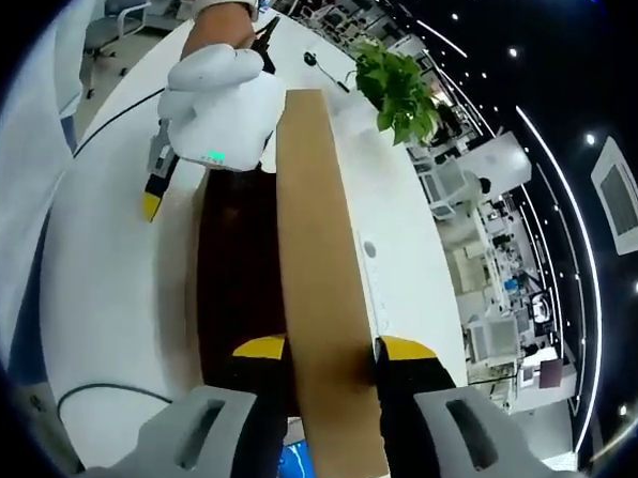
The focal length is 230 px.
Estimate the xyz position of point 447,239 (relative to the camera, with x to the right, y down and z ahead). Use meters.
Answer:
(1.848, 0.004, 2.869)

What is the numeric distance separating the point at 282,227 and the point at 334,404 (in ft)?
0.312

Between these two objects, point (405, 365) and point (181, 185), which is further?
point (181, 185)

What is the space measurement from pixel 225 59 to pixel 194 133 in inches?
1.84

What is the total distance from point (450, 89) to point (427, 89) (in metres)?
6.430

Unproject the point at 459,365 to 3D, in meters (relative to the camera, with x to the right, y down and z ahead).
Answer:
(0.563, 0.514, 0.674)

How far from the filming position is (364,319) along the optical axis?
4.04 inches

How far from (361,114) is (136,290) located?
2.336ft

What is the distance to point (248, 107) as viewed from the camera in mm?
114

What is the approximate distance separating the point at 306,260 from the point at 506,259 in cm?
581.5

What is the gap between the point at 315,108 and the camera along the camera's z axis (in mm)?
166

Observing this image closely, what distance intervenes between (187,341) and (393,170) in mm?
846

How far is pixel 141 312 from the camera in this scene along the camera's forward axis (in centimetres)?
18.4

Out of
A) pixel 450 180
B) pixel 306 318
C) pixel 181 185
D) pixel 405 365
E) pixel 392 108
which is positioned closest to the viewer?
pixel 405 365

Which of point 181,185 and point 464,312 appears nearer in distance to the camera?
point 181,185

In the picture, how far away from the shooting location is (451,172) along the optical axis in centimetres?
226.1

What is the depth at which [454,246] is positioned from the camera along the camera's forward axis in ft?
10.309

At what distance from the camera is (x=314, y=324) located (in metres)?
0.100

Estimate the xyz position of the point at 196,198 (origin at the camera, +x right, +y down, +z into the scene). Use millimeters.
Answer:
(-171, -56, 278)

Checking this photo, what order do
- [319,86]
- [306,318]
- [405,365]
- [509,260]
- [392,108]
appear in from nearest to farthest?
1. [405,365]
2. [306,318]
3. [392,108]
4. [319,86]
5. [509,260]

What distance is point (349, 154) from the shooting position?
0.621 meters

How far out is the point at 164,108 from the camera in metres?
0.090

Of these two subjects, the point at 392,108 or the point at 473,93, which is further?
the point at 473,93
